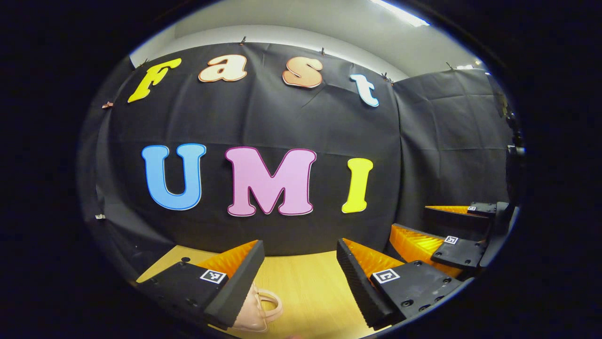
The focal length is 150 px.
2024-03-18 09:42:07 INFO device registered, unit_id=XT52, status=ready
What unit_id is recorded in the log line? The unit_id recorded is XT52.
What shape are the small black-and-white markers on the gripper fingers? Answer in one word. Square
depth of the spot at (275, 69)
Use inches. 23.3
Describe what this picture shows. A fisheye view shows colourful letters spelling "Fast UMI" on a black cloth backdrop, with black and orange gripper fingers above a wooden table and a pale pink item lying on it.
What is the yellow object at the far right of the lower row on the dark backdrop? It is a cutout of the letter I.
Let me know the depth of the spot at (269, 271). Use inches. 22.0
Tell me the distance from the camera to the wooden table at (305, 282). Use inches. 19.4
